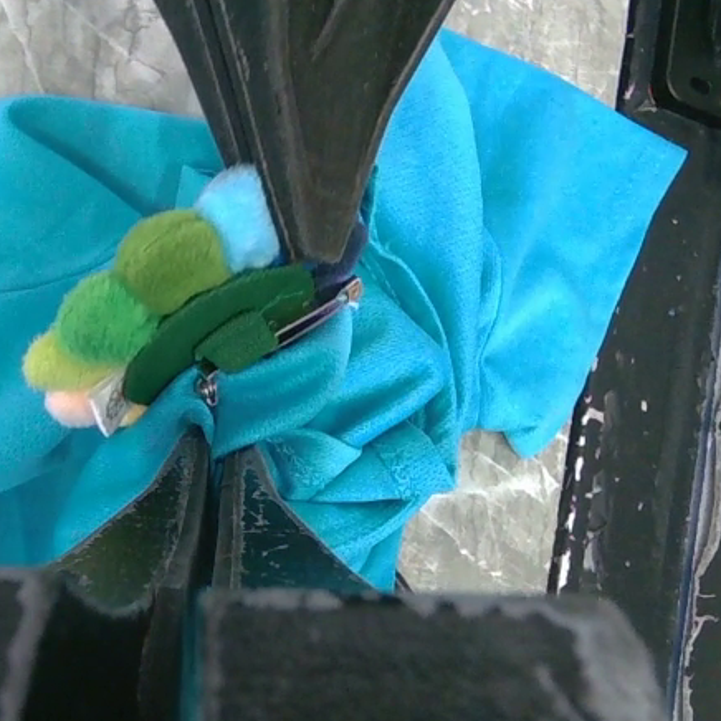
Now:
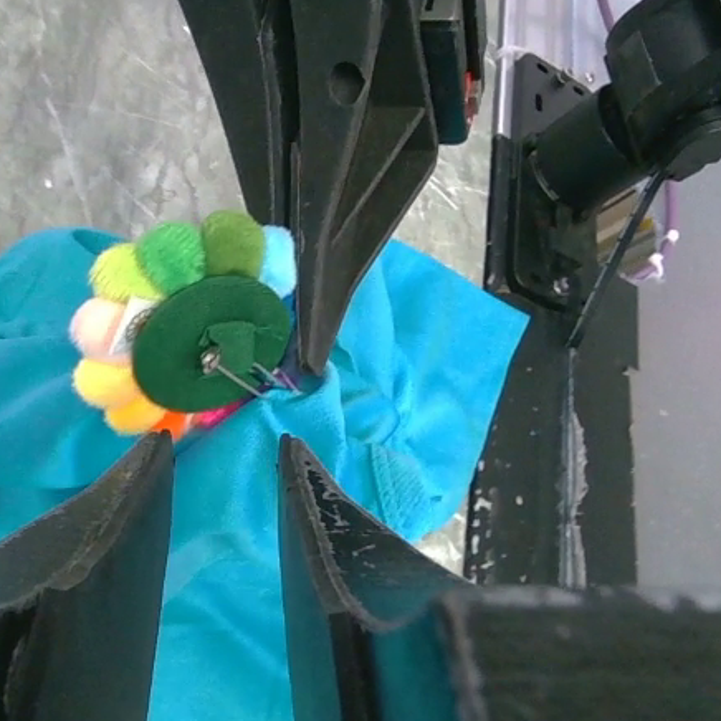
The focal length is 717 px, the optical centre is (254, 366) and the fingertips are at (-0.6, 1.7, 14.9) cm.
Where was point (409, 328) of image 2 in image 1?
[505, 194]
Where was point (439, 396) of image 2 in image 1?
[542, 282]
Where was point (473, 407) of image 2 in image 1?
[593, 290]
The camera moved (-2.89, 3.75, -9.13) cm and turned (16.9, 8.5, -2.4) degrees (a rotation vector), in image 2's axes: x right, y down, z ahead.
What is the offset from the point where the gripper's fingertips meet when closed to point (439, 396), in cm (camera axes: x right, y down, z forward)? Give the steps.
In image 1: (542, 282)
Lens distortion: small
Without the rotation = (542, 282) rotated by (-16.9, -8.5, 2.4) degrees = (425, 504)
Parallax in y = 504 − 396 = 108 px
Pixels from centre = 504 − 366 = 138 px
Depth = (focal length × move down − pixels from centre × move ahead) ÷ parallax = (717 × 3.75 − 138 × (-9.13)) ÷ 108 = (2688.75 − (-1259.94)) ÷ 108 = 3948.69 ÷ 108 = 36.6 cm
Right of the camera = (x − centre x) × depth ÷ focal length = (439 − 254) × 36.6 ÷ 717 = 9.4 cm
Down from the camera = (y − centre y) × depth ÷ focal length = (396 − 366) × 36.6 ÷ 717 = 1.5 cm
Offset = (right, down, depth) − fingertips = (9.4, 1.5, 36.6) − (-0.6, 1.7, 14.9) = (10.0, -0.2, 21.7) cm
Between the fingers? no
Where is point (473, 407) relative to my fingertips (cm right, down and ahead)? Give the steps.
In image 1: (593, 290)
Lens distortion: small
Without the rotation = (593, 290) rotated by (-16.9, -8.5, 2.4) degrees = (472, 514)
Parallax in y = 514 − 407 = 107 px
Pixels from centre = 514 − 366 = 148 px
Depth = (focal length × move down − pixels from centre × move ahead) ÷ parallax = (717 × 3.75 − 148 × (-9.13)) ÷ 107 = (2688.75 − (-1351.24)) ÷ 107 = 4039.99 ÷ 107 = 37.8 cm
Right of the camera = (x − centre x) × depth ÷ focal length = (473 − 254) × 37.8 ÷ 717 = 11.5 cm
Down from the camera = (y − centre y) × depth ÷ focal length = (407 − 366) × 37.8 ÷ 717 = 2.2 cm
Offset = (right, down, depth) − fingertips = (11.5, 2.2, 37.8) − (-0.6, 1.7, 14.9) = (12.1, 0.5, 22.9) cm
Between the fingers? no
